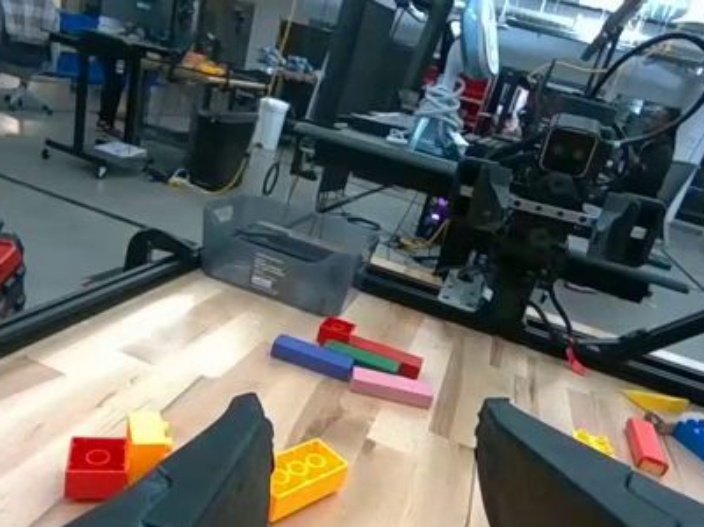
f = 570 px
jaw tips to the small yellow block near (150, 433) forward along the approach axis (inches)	7.9
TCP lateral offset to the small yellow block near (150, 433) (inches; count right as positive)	-4.5
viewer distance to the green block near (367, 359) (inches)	21.3
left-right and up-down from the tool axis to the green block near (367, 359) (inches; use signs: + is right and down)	1.2, 6.4
